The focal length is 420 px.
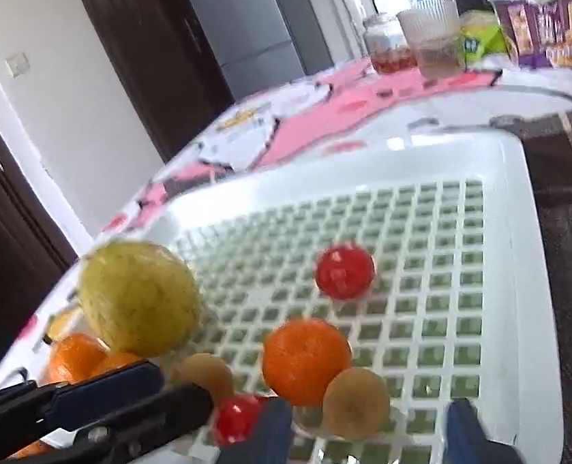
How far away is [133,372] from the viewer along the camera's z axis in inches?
6.85

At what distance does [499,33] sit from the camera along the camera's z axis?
49.5 centimetres

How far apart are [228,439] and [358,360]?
0.226ft

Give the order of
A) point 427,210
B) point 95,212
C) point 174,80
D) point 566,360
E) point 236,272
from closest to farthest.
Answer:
1. point 566,360
2. point 427,210
3. point 236,272
4. point 95,212
5. point 174,80

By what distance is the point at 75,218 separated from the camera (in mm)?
1651

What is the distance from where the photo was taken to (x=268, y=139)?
570mm

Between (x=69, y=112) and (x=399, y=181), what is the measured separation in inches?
69.81

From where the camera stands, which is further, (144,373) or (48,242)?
(48,242)

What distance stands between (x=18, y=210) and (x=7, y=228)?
11.7 cm

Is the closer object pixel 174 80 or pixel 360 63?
pixel 360 63

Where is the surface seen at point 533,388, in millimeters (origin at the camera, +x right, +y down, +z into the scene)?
(76, 47, 106)

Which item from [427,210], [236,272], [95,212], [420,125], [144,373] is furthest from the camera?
[95,212]

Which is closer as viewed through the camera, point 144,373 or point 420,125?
point 144,373

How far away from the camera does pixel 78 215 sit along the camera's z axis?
5.392 ft

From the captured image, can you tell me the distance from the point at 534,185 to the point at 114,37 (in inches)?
85.31

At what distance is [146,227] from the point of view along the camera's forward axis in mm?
380

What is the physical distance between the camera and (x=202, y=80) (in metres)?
2.460

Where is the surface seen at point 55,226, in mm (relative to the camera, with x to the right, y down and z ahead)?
(-1071, -66, 1733)

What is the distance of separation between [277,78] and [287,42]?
238mm

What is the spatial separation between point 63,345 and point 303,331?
0.557 ft

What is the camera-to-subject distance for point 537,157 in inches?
10.70

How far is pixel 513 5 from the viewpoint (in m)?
0.421

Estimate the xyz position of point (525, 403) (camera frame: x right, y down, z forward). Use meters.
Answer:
(0.072, 0.051, 0.104)
